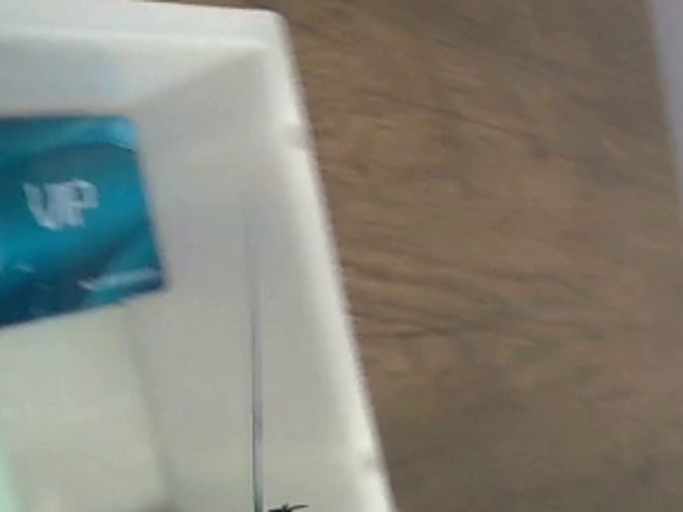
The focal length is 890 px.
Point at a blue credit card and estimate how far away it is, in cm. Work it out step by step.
Pixel: (43, 188)
Edge pixels: (31, 118), (70, 310)
Size in the image = √((70 − 31)² + (310 − 118)²) = 196 px
Physical size ≈ 5.2 cm
Depth = focal length × physical size ÷ size in the image = 890 × 5.2 ÷ 196 = 23.6 cm
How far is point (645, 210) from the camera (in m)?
0.646
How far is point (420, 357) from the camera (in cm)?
40.2
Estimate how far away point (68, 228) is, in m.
0.240
